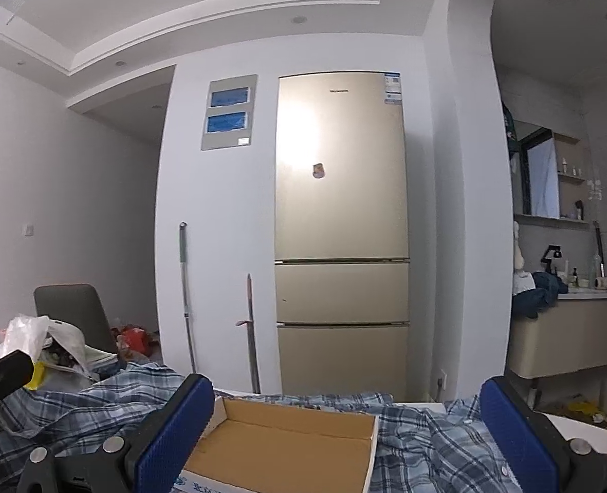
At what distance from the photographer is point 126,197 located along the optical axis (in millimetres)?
3172

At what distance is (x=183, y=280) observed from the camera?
1.843 meters

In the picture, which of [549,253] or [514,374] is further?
[549,253]

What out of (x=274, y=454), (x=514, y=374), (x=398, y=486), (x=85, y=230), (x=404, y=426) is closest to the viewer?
(x=398, y=486)

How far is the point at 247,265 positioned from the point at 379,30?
1747 millimetres

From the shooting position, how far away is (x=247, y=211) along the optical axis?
5.897 ft

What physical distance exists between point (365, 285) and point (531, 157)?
1.602m

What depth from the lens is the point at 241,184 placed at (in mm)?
1810

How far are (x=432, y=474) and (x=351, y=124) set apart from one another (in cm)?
121.4

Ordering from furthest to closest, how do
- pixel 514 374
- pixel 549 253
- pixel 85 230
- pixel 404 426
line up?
1. pixel 85 230
2. pixel 549 253
3. pixel 514 374
4. pixel 404 426

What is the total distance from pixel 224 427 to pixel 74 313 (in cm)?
88.6

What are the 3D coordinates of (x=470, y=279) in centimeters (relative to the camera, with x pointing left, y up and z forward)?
(-69.8, -12.5, 119.5)

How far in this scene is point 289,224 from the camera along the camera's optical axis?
4.063 ft

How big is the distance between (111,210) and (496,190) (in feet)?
11.076

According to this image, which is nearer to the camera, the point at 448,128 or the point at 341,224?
the point at 341,224

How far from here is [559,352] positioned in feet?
3.538

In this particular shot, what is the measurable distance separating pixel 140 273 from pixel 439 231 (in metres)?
3.242

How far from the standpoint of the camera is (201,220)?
184.2 cm

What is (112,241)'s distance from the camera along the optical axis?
9.639 ft

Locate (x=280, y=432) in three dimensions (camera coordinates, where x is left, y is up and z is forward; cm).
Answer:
(3.9, -26.2, 39.5)

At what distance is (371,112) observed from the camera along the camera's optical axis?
1202 mm

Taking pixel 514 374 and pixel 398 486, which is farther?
pixel 514 374

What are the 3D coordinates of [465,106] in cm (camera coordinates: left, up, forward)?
(-71.5, 67.3, 121.6)
